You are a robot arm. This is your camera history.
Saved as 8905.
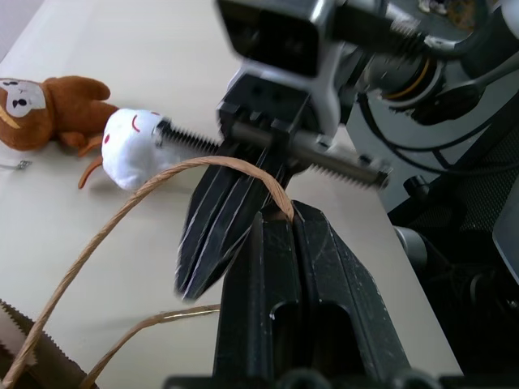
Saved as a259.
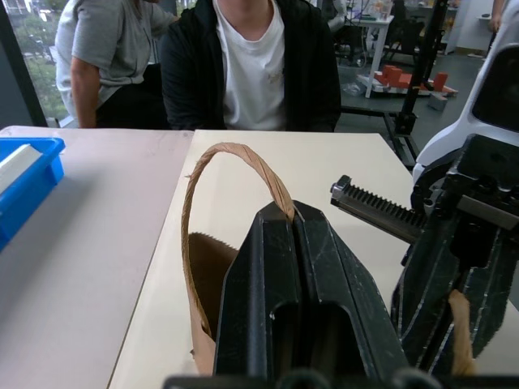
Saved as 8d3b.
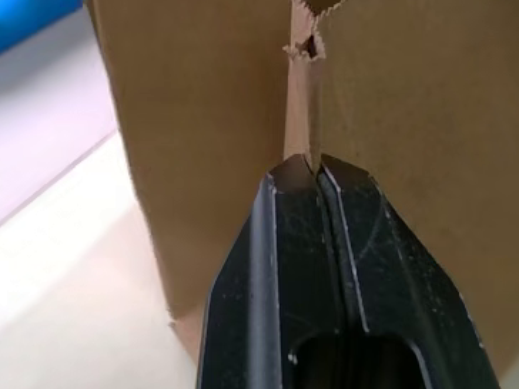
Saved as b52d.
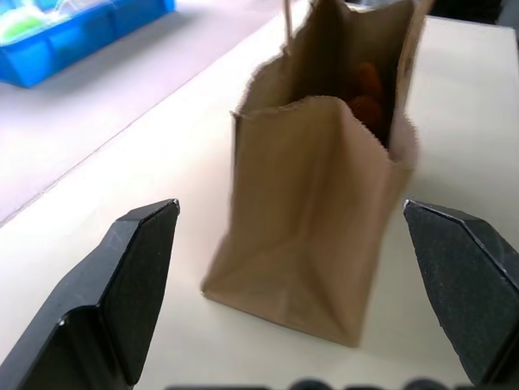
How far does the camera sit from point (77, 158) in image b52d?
33.5 centimeters or so.
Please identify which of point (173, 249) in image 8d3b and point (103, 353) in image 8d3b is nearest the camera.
Point (173, 249) in image 8d3b, I think.
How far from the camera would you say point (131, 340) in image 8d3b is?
Depth: 22.8 centimeters.
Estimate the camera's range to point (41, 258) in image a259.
Close to 37.2 centimeters.
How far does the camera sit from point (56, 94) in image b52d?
Depth: 42.8 centimeters.
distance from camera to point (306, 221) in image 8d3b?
Looks like 7.3 centimeters.
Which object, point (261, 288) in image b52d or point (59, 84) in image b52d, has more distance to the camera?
point (59, 84) in image b52d
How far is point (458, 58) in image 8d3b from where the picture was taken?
Point (458, 58) in image 8d3b sits about 12.8 centimeters away.
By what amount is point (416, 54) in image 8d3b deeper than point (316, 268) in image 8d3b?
Approximately 5.4 centimeters.
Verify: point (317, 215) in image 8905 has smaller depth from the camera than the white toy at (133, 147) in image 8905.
yes
